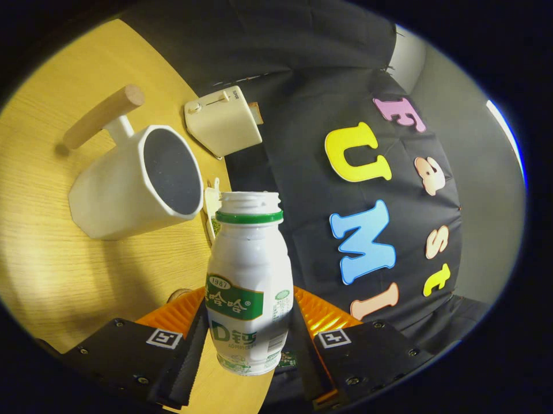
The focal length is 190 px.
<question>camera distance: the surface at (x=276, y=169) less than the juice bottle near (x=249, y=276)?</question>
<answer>Nope</answer>
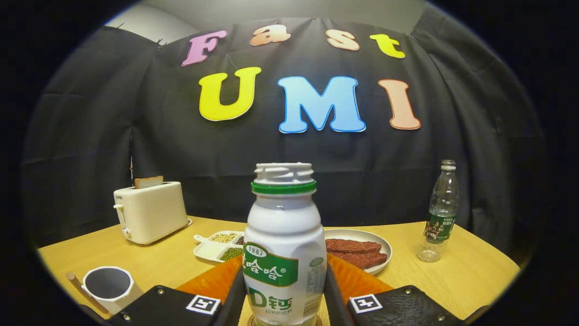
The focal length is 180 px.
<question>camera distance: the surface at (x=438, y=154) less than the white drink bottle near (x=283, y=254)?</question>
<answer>Nope</answer>
